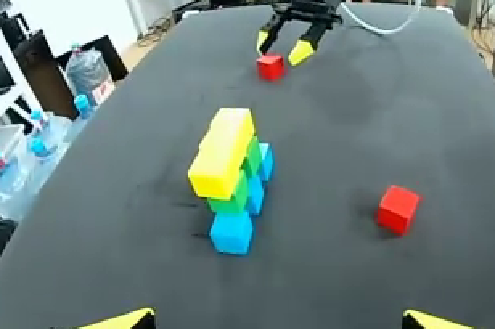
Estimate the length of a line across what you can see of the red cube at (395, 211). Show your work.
Physical span ≈ 4.1 cm
Endpoints: (387, 229), (406, 190)
Span in the image = √((406 - 387)² + (229 - 190)²) = 43 px
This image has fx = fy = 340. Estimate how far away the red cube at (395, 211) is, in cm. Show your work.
Depth = focal length × physical span / span in the image = 340 × 4.1 / 43 = 32.4 cm
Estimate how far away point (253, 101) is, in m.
0.483
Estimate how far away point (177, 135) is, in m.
0.454
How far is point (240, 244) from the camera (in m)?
0.306
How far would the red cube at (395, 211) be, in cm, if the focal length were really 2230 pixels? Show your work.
Depth = focal length × physical span / span in the image = 2230 × 4.1 / 43 = 212.6 cm
